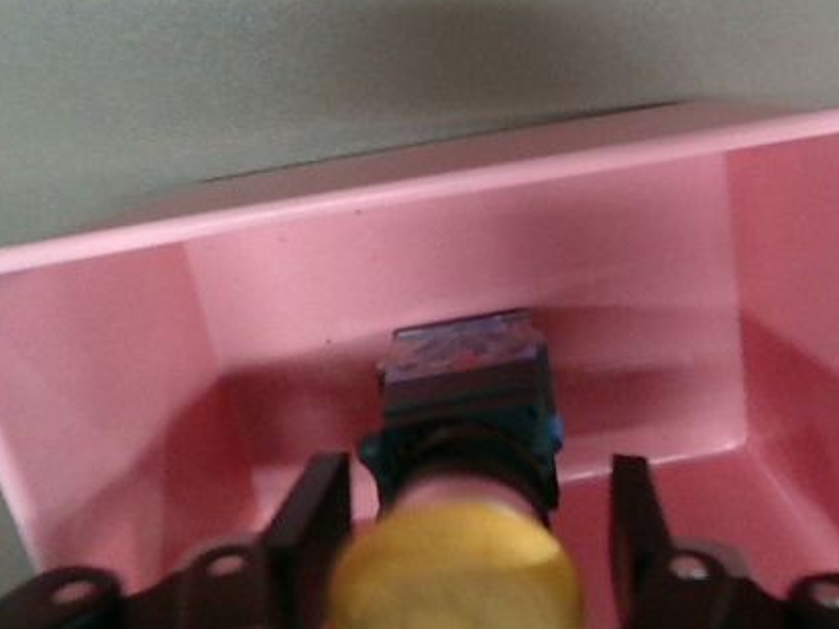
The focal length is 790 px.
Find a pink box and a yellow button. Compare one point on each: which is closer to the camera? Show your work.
Pink box: pixel (709, 259), depth ~ 19.6 cm
Yellow button: pixel (457, 595), depth ~ 10.9 cm
Compare the depths: 10.9 < 19.6
Closer to the camera: yellow button
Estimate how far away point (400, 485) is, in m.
0.131
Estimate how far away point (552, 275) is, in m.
0.193
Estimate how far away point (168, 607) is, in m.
0.112
